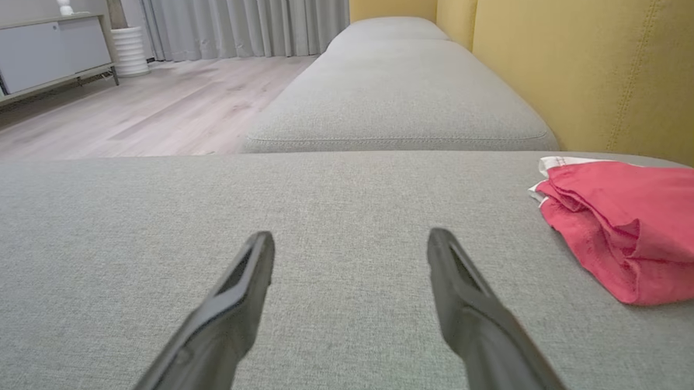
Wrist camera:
Depth reading at the point at column 549, row 84?
(A) 105.7 centimetres
(B) 50.4 centimetres
(C) 153.2 centimetres
(D) 73.0 centimetres
(D)
Give me the range from the camera to the point at column 430, row 355.
(A) 20.0 centimetres
(B) 11.2 centimetres
(A)
How far away does the point at column 154, row 90 sit from the point where this was shot?
(A) 263.2 centimetres
(B) 646.8 centimetres
(C) 1013.9 centimetres
(D) 412.6 centimetres
(A)
